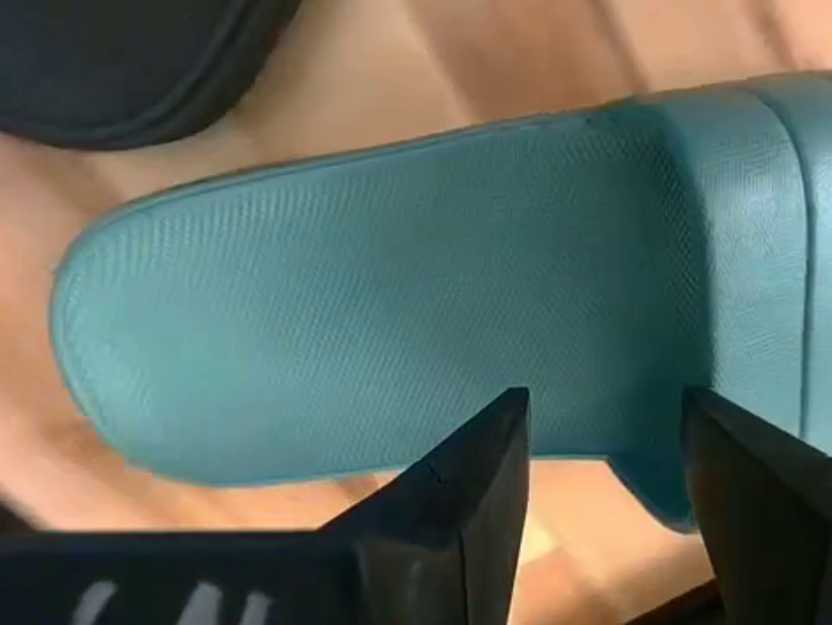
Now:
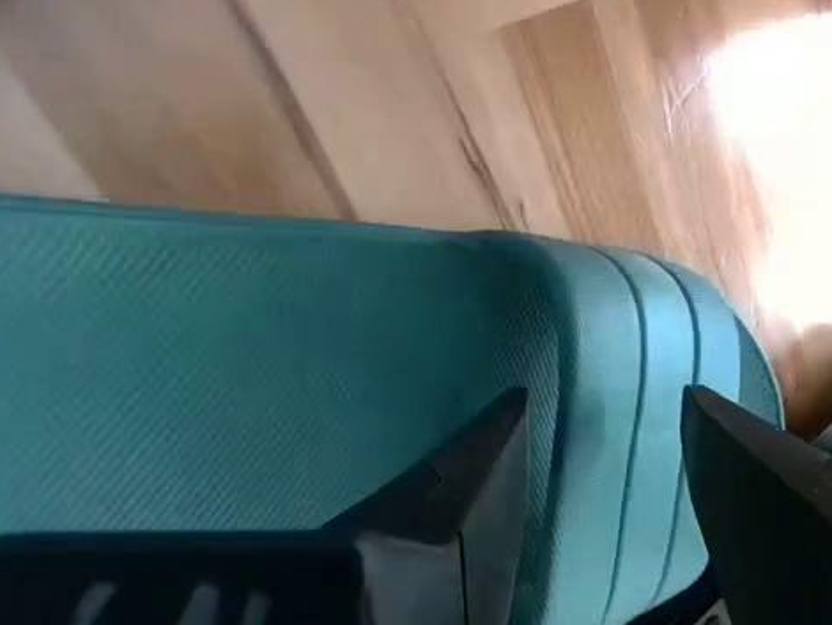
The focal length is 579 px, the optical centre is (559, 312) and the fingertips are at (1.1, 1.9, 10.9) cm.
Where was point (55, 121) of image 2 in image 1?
[424, 24]
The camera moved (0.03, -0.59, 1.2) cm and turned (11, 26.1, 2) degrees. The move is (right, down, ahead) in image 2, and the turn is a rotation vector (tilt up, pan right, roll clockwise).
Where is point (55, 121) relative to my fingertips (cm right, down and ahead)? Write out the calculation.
Match in image 1: (424, 24)
Lens distortion: too large to triangulate
Estimated depth ≈ 11.0 cm
Right of the camera = (x - centre x) × depth / focal length = (55 - 559) × 11.0 / 579 = -9.6 cm
Down from the camera = (y - centre y) × depth / focal length = (121 - 312) × 11.0 / 579 = -3.6 cm
From the fingertips = (right, down, depth) - fingertips = (-9.6, -3.6, 11.0) - (1.1, 1.9, 10.9) = (-10.7, -5.5, 0.1) cm
Would the fingertips close on that exact spot? no
